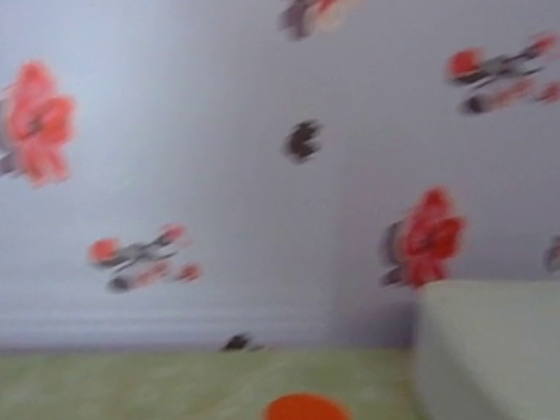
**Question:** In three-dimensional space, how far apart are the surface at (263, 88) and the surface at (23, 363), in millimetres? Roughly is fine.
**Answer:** About 371 mm

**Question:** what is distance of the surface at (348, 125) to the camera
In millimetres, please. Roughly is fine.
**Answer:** About 611 mm

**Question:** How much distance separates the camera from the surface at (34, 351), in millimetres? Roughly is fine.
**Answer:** About 616 mm

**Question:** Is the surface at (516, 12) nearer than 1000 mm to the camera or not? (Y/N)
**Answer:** Y

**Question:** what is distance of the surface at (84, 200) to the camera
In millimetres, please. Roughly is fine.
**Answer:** About 599 mm

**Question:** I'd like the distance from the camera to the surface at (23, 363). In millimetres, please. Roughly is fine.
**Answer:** About 587 mm

